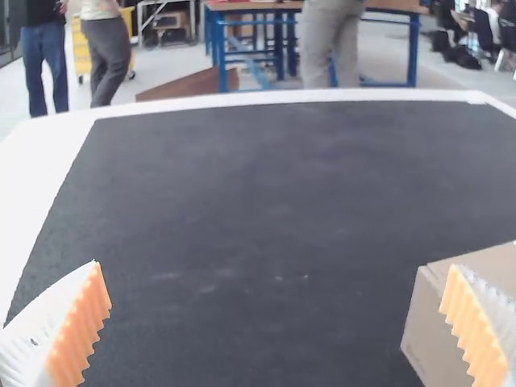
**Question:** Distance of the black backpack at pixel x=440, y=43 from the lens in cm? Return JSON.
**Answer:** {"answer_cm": 539.5}

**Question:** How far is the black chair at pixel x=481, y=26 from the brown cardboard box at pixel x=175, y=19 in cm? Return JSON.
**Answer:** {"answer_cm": 415.3}

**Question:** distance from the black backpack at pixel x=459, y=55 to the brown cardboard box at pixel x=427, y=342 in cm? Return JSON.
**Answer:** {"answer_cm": 561.9}

